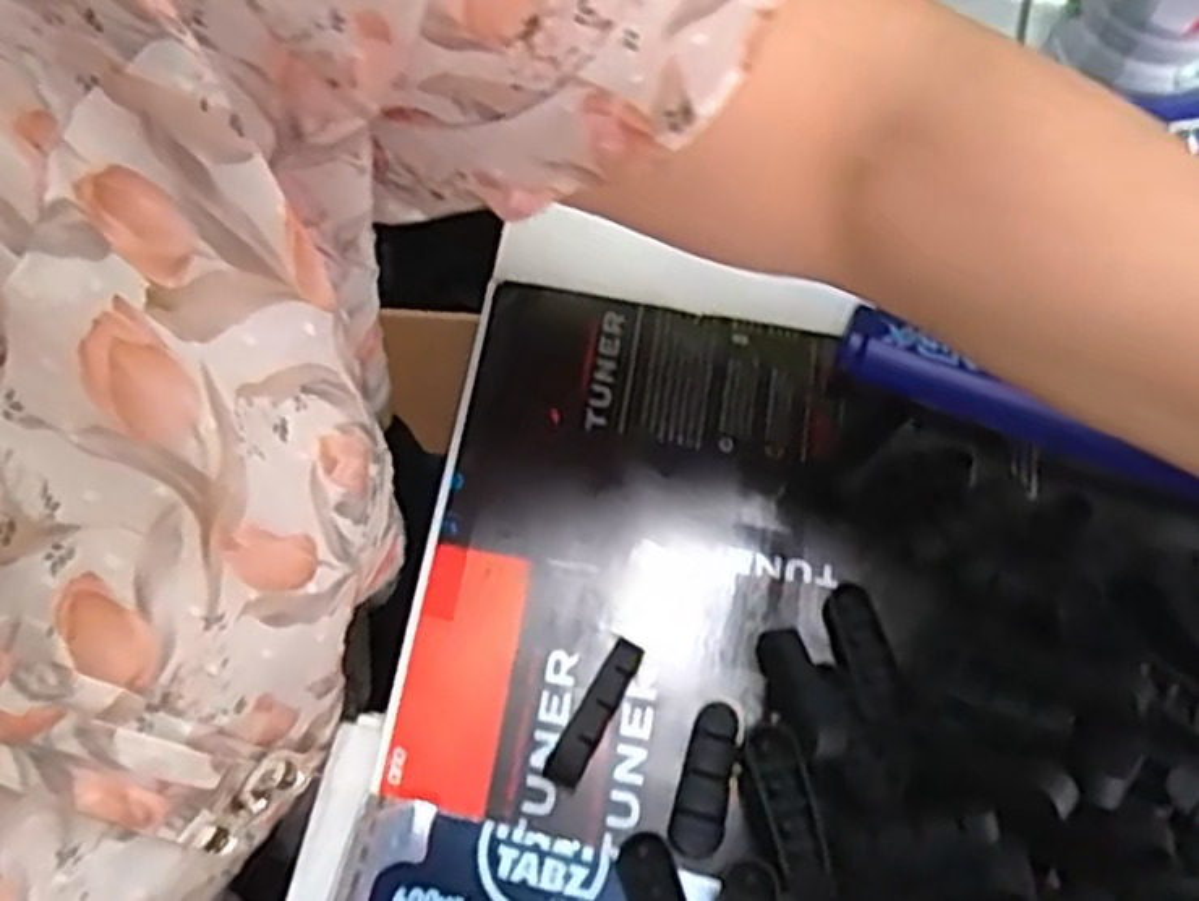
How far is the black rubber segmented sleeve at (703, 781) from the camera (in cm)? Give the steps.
Opposite edges: (723, 702), (689, 859)
Real span: about 5.1 cm
Apparent span = sqrt((723 - 689)^2 + (859 - 702)^2) = 161 px
Focal length: about 1110 px
Distance from the camera = focal length * real span / apparent span = 1110 * 5.1 / 161 = 35.2 cm
